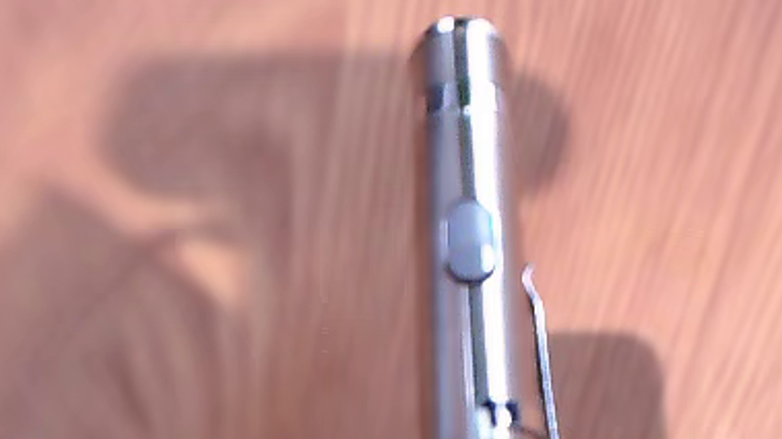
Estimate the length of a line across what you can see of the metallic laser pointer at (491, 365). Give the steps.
Physical span ≈ 1.7 cm
Endpoints: (425, 375), (548, 358)
Span in the image = √((548 - 425)² + (375 - 358)²) = 124 px
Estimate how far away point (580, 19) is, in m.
0.187
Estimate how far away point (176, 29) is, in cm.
19.9
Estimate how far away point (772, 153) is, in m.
0.181
